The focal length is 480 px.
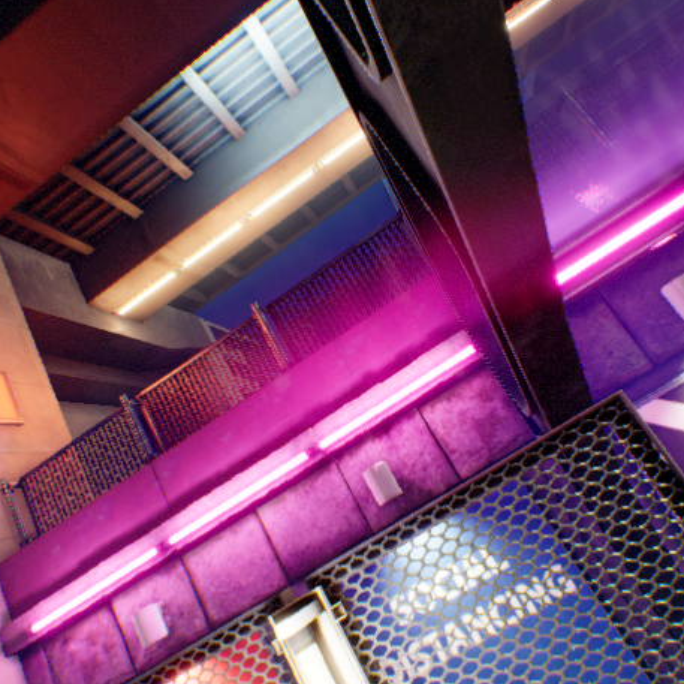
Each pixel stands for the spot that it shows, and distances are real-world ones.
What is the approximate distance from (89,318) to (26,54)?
21.9ft

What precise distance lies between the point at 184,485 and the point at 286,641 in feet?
17.6

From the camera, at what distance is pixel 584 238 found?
434 centimetres

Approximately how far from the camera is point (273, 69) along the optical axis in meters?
12.1

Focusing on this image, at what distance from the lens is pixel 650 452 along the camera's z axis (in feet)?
4.38

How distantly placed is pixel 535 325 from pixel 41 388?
10.5 metres

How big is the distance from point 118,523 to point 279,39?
36.2ft

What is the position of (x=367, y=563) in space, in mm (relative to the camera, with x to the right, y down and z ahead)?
(88, 739, 1537)

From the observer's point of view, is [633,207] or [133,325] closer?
[633,207]

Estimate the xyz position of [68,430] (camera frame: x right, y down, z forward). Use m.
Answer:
(-5.39, 1.80, 9.93)

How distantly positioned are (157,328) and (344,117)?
8.88 m

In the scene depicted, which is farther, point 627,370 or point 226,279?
point 226,279

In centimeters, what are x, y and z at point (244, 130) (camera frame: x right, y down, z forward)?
(-249, -550, 1336)

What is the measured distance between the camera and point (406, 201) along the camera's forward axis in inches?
118

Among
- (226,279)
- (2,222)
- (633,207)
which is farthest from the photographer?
(226,279)

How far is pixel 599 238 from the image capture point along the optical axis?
4.39 metres

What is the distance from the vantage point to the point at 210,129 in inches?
517

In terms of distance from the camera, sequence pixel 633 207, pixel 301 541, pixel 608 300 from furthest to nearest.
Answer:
pixel 301 541 → pixel 608 300 → pixel 633 207

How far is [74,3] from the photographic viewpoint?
8.16 meters

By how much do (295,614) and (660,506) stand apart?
461 centimetres

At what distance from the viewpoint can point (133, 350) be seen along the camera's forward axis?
15358 millimetres

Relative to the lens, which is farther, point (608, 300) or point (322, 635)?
point (608, 300)

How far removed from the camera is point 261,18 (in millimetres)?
11370
